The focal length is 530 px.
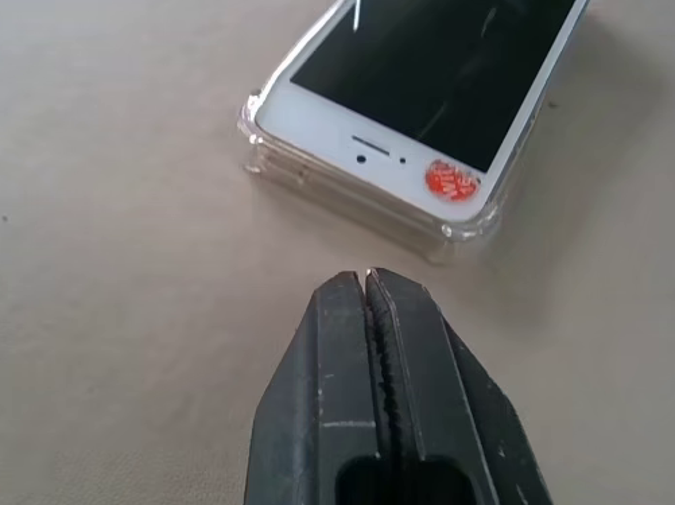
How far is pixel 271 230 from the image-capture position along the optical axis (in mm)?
117

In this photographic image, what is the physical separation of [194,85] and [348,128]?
0.141ft

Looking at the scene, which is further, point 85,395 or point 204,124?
point 204,124

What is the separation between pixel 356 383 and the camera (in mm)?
64

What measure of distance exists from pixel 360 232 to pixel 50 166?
71 mm

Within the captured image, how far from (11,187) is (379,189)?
0.080m

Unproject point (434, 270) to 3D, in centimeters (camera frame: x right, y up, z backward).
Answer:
(2.2, -0.4, -12.0)

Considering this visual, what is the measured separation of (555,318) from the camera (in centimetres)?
11.7

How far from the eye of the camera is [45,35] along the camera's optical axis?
0.439ft

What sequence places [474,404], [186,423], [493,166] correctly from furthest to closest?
[493,166] > [186,423] > [474,404]

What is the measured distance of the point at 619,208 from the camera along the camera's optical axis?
133 mm

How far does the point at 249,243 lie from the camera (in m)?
0.115

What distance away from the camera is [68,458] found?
9.1 centimetres

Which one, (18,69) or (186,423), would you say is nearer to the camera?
(186,423)

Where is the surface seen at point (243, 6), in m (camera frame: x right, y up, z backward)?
(-0.026, 0.069, -0.148)

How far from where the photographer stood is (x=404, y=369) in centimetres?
6.6

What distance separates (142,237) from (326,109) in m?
0.050
